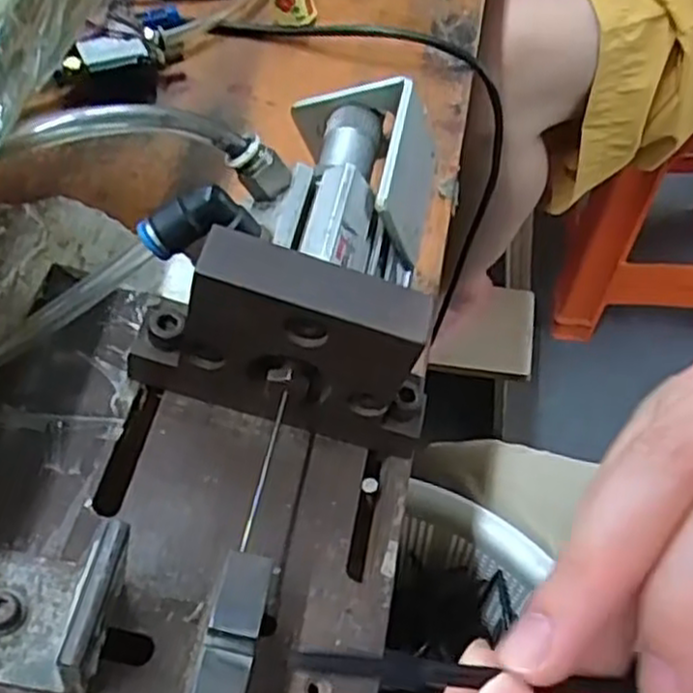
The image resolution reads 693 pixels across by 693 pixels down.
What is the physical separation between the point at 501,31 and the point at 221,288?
1.710ft

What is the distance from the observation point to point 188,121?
24.7 centimetres

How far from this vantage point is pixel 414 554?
519mm

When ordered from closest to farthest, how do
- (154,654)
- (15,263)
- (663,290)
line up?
(154,654) → (15,263) → (663,290)

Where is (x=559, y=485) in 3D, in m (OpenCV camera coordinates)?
(0.147, 0.096, 0.515)

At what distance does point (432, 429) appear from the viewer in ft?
4.55

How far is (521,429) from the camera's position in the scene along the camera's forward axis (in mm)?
1349

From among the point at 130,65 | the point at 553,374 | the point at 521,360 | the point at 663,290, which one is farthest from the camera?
the point at 553,374

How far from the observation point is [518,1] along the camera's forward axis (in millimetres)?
654

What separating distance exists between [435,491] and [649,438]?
34.6cm

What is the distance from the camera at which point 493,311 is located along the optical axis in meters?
1.03

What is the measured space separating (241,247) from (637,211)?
3.083ft

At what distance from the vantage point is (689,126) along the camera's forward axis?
744 millimetres

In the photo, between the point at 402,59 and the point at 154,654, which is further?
the point at 402,59

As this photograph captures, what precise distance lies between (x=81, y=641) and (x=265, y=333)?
0.10 meters

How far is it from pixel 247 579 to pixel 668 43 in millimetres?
643

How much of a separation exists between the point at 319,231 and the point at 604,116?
21.75 inches

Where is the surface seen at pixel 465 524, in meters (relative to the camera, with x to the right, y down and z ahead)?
(0.077, 0.114, 0.479)

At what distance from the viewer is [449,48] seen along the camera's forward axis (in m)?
0.46

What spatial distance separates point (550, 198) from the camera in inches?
34.46

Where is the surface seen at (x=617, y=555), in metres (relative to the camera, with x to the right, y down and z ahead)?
(0.051, 0.039, 0.138)

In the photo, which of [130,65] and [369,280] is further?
[130,65]
